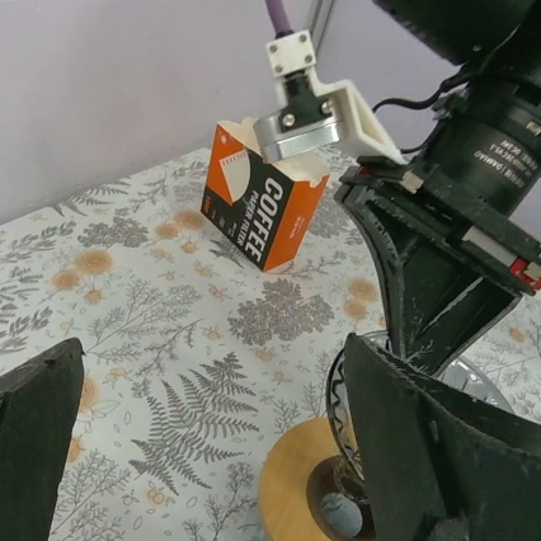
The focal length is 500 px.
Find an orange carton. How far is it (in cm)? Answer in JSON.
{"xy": [260, 203], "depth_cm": 57.0}
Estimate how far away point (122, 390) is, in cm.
46.0
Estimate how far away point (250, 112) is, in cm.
85.4
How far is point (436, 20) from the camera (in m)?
0.226
